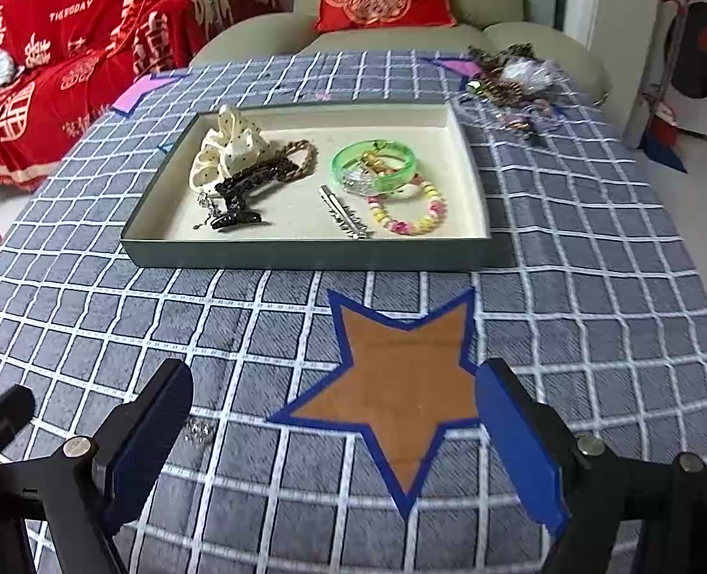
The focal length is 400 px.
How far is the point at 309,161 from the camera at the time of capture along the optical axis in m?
0.37

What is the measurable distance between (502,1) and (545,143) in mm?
971

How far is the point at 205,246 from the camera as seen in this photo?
0.924 feet

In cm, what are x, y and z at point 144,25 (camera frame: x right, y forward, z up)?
(-56.6, 81.2, 71.1)

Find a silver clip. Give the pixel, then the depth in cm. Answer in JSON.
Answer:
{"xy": [343, 214], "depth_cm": 33.0}

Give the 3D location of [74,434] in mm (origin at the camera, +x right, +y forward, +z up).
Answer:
(-196, 221, -110)

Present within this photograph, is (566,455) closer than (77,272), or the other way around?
(566,455)

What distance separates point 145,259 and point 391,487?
0.844 feet

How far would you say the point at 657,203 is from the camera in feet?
1.08

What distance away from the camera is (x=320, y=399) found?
0.791ft

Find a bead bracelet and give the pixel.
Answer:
[411, 210]

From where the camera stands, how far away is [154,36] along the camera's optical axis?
2.760 feet

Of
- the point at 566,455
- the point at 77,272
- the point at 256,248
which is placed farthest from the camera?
the point at 77,272

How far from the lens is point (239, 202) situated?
327 millimetres

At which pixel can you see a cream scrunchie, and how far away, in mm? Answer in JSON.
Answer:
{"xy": [229, 148], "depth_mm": 349}

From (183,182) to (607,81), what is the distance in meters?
0.86

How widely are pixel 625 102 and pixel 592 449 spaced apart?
1547mm

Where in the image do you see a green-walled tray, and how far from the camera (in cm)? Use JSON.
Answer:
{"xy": [303, 259], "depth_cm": 29.1}

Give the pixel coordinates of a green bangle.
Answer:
[376,161]

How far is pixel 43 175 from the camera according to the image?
1.20 metres

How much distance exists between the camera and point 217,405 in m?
0.24

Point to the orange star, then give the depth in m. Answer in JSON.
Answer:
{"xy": [401, 386], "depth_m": 0.243}

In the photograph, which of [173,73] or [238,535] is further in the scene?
[173,73]
